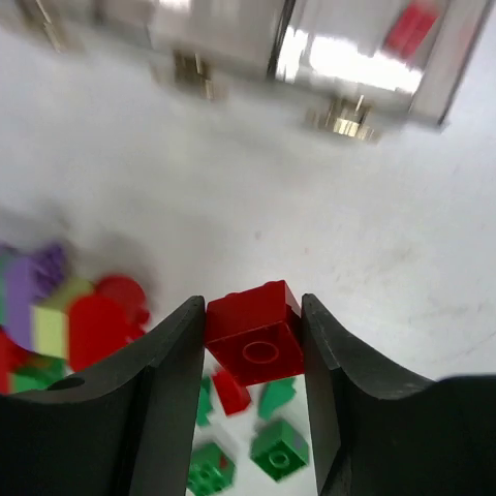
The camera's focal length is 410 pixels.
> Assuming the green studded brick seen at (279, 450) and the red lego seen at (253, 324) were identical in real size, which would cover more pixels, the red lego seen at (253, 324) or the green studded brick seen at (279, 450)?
the red lego
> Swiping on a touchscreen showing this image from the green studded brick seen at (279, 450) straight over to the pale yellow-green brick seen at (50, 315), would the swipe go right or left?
left
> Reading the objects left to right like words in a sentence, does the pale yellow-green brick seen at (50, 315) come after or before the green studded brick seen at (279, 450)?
before
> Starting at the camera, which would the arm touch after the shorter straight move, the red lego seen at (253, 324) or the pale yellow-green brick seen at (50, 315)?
the red lego
